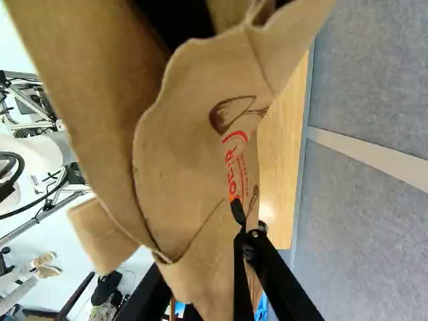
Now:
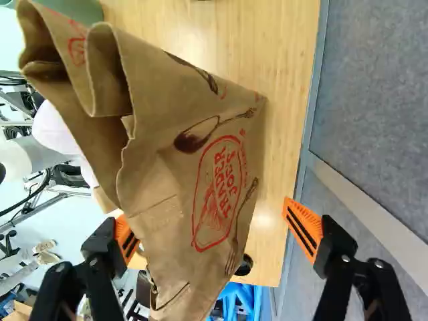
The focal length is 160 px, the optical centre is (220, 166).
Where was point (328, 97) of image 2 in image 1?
[321, 79]
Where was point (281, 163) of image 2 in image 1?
[287, 136]
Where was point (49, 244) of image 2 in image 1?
[47, 257]
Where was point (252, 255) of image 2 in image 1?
[267, 221]
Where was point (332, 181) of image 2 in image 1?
[331, 141]
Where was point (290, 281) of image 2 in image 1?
[300, 241]
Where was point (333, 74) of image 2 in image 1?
[324, 62]
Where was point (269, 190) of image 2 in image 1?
[279, 160]
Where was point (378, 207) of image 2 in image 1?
[367, 144]
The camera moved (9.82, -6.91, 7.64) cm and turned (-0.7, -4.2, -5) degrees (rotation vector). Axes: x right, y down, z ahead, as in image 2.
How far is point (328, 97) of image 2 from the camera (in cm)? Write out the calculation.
Match in image 1: (321, 79)
Lens distortion: small
With the camera's turn undone = (321, 79) rotated by (0.7, 4.2, 5) degrees = (347, 82)
Shift in x = 347 − 328 = 19 px
Pixels from centre = 347 − 220 = 127 px
Depth = (focal length × move right − pixels from centre × move ahead) / shift = (160 × 9.82 − 127 × 7.64) / 19 = (1571.2 − 970.28) / 19 = 600.92 / 19 = 31.6 cm
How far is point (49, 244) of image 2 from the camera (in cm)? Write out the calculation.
Match in image 1: (47, 257)
Lens distortion: too large to triangulate
Depth ≈ 170.1 cm
